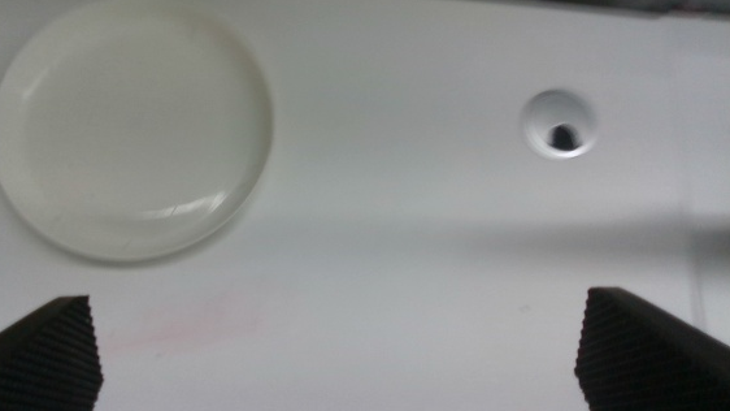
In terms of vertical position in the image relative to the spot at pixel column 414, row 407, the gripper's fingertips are further up.
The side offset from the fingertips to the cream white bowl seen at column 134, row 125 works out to 0.137 m to the left.
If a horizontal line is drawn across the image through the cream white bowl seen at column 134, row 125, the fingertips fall below it.
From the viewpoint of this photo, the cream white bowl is 0.417 m away.
